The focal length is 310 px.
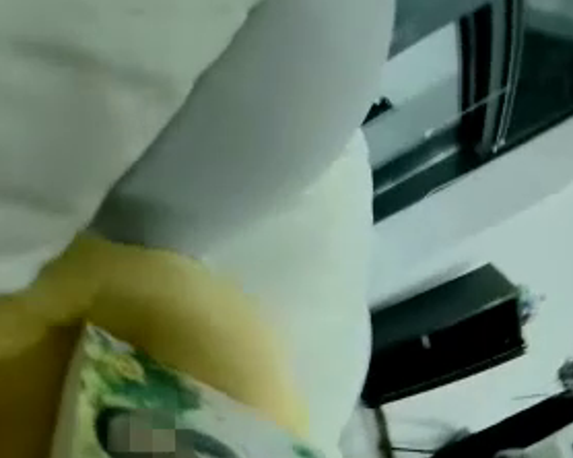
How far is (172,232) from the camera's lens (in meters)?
0.20

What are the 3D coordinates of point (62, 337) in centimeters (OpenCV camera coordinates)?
(-9.3, 4.3, 10.3)

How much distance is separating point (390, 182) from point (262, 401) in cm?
149.9

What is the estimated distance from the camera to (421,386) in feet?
5.90

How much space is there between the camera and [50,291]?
11.0 cm

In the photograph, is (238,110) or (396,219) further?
(396,219)

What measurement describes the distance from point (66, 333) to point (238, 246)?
0.20 meters

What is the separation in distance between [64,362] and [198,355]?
0.09 m

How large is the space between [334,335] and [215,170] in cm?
25.9

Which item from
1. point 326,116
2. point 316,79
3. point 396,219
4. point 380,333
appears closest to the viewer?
point 316,79

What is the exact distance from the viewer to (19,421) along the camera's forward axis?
0.07m

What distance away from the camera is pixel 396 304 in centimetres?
203.8

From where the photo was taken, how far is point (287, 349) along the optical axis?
0.32m

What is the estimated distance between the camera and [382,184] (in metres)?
1.60

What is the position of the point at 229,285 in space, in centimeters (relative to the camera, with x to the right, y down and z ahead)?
(-4.5, 4.6, 25.9)

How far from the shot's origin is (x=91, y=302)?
126 millimetres

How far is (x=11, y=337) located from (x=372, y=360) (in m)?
2.05

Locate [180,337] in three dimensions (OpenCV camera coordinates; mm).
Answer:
(-59, 62, 167)

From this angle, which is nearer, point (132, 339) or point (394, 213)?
point (132, 339)

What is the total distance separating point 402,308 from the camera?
2009 mm

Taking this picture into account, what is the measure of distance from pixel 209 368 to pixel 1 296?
0.13m

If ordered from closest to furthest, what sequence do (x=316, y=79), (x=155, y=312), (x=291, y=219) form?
(x=155, y=312)
(x=316, y=79)
(x=291, y=219)

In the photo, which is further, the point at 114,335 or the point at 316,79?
the point at 316,79
